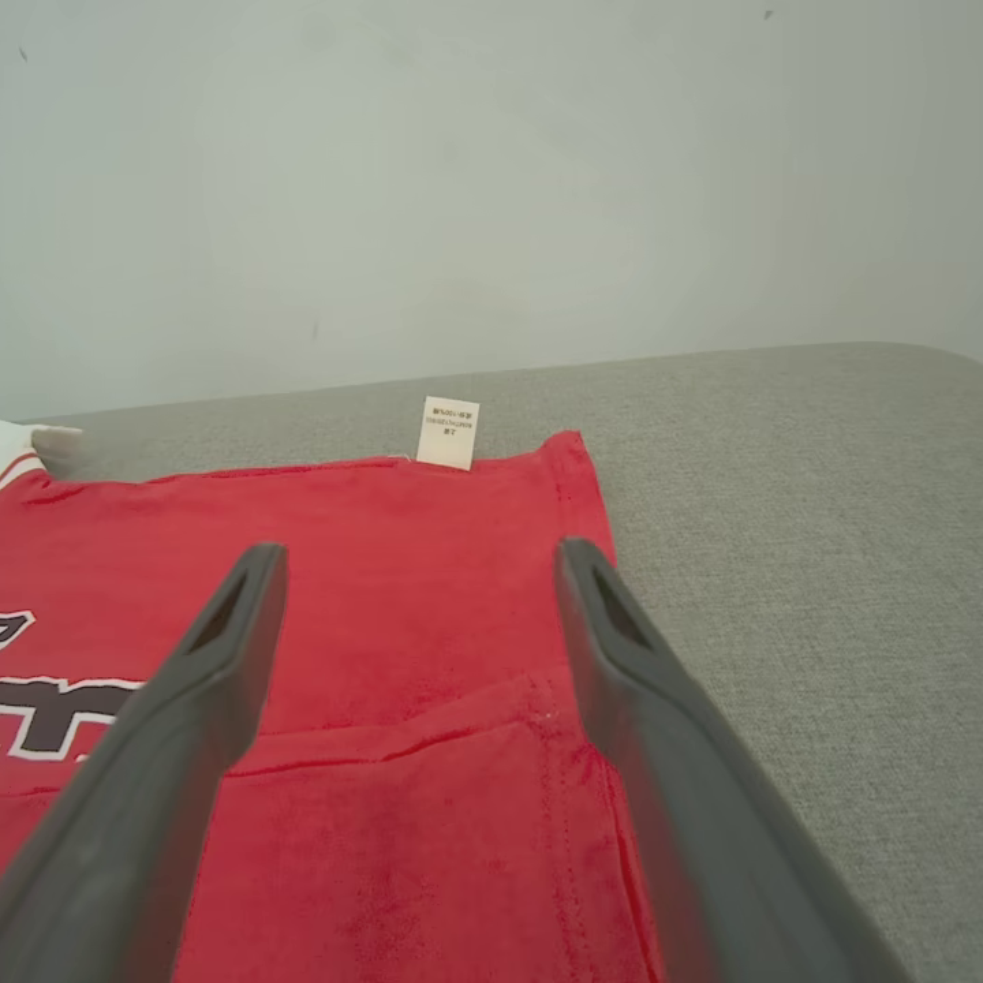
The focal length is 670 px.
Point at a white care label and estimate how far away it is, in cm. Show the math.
Pixel: (451, 418)
Edge pixels: (443, 464), (453, 400)
Size in the image = √((453 - 443)² + (464 - 400)²) = 65 px
Actual size ≈ 3.1 cm
Depth = focal length · actual size / size in the image = 670 · 3.1 / 65 = 32.0 cm
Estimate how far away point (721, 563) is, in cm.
25.4
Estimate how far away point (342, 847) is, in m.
0.176
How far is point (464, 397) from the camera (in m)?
0.414
